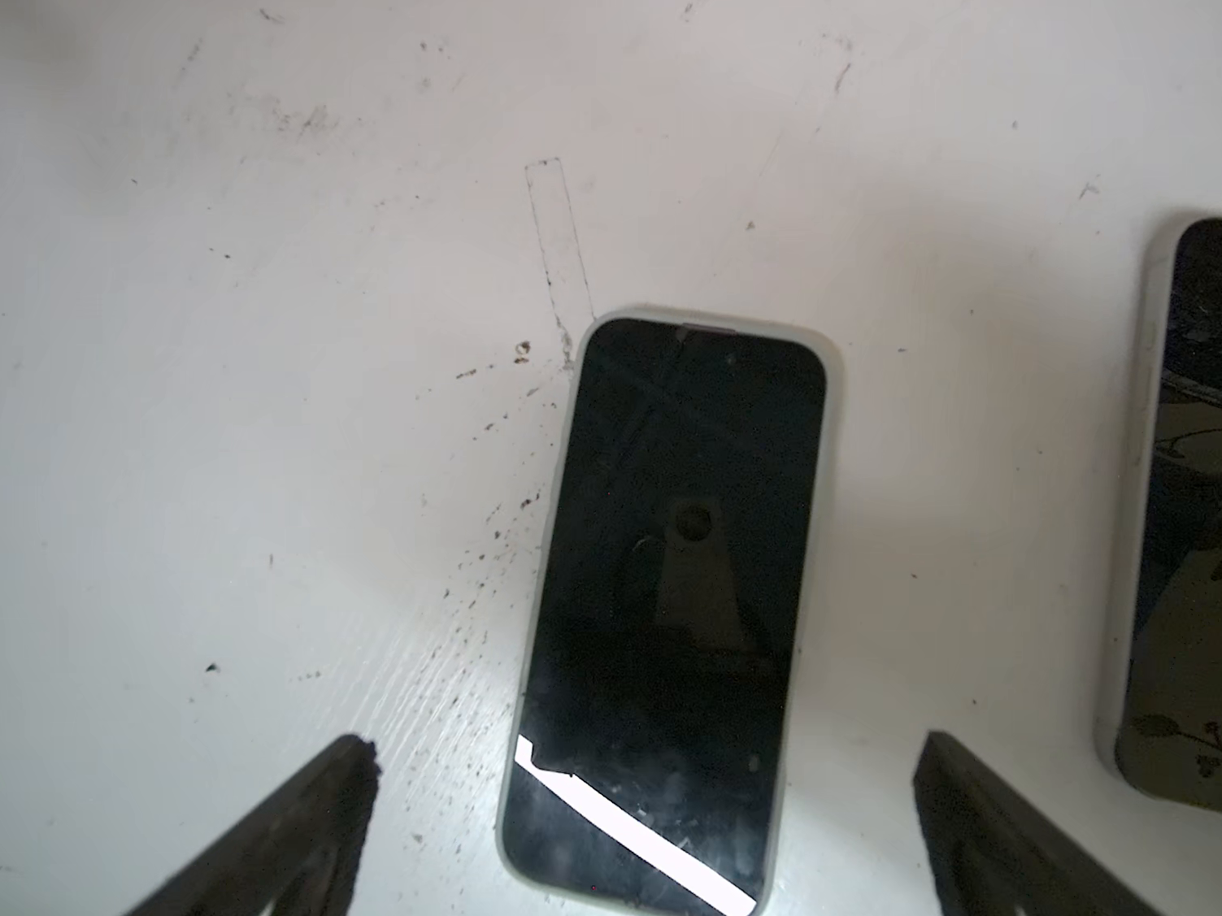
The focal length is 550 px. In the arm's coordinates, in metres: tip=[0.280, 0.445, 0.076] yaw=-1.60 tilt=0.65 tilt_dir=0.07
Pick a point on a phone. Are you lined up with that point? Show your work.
Phone: at (676, 614)
Spot straight below the gripper: (651, 691)
Error right in the image ~ 0.007 m
Error up in the image ~ 0.019 m
Image right, in the arm's axes = (cos(yaw), sin(yaw)) = (cos(-1.60), sin(-1.60)) = (-0.029, -1.000)
Image up, in the arm's axes = (-sin(yaw), cos(yaw)) = (1.000, -0.029)
Move = error right * image right + error up * image up = 0.007 * (-0.029, -1.000) + 0.019 * (1.000, -0.029) = (0.019, -0.008) m
Target = tip + move = (0.280, 0.445) + (0.019, -0.008) = (0.299, 0.437) m
Distance to move = sqrt(0.019**2 + (-0.008)**2) = 0.021 m
Lined up (within 0.02 m)? 0.021 >= 0.02, so no
